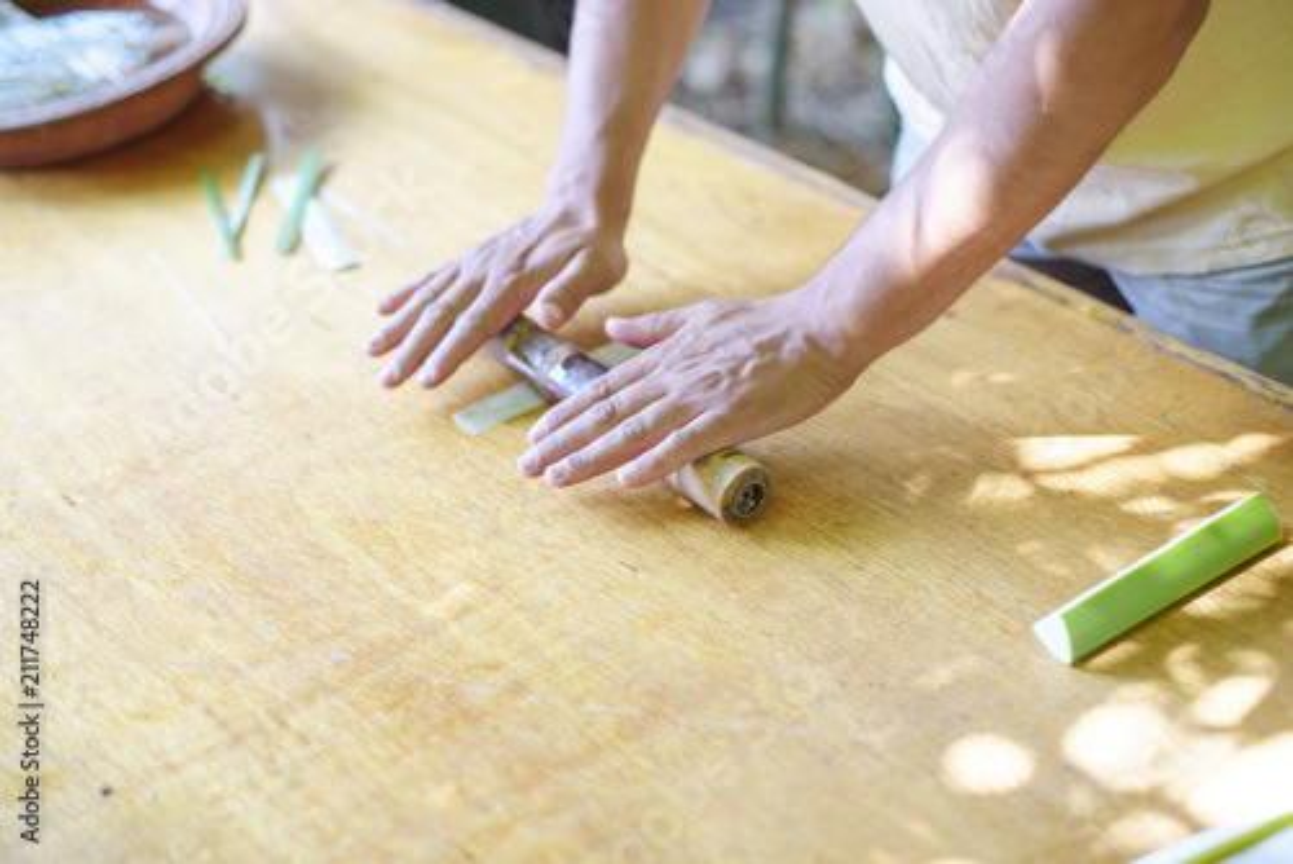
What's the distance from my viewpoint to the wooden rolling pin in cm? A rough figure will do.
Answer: Close to 100 cm.
